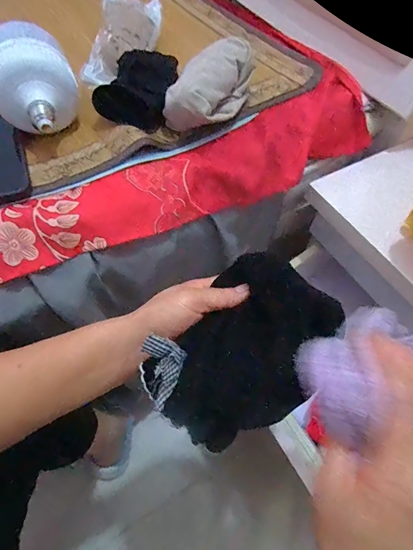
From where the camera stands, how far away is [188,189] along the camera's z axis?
39.6cm

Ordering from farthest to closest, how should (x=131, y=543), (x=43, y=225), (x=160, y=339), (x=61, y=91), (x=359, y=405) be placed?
(x=131, y=543) → (x=61, y=91) → (x=43, y=225) → (x=160, y=339) → (x=359, y=405)

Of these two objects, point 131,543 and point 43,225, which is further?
point 131,543

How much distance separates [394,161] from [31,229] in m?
0.471

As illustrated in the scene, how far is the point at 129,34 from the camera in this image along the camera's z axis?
488 millimetres

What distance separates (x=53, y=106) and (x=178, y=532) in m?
0.717

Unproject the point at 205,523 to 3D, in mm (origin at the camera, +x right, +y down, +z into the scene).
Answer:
(-1, 459, 634)

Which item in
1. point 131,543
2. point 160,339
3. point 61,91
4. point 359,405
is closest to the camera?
point 359,405

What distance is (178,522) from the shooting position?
2.086 feet

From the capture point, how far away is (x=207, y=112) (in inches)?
15.21

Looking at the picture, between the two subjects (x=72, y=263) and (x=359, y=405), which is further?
(x=72, y=263)

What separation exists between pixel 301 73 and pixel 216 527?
2.544 feet

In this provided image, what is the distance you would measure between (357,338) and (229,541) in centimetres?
60.4

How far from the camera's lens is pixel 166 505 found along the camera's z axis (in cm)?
64.5

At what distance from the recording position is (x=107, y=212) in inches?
14.66

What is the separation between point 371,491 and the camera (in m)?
0.176

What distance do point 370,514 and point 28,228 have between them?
354 millimetres

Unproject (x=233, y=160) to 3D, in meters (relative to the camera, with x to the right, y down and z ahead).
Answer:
(0.032, -0.139, 0.418)

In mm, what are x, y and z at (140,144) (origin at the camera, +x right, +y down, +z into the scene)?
(-76, -150, 397)

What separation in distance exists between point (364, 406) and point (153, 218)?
0.282 meters

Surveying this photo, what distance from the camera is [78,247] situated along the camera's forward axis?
0.361 metres

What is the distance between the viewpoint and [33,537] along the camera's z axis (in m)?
0.576
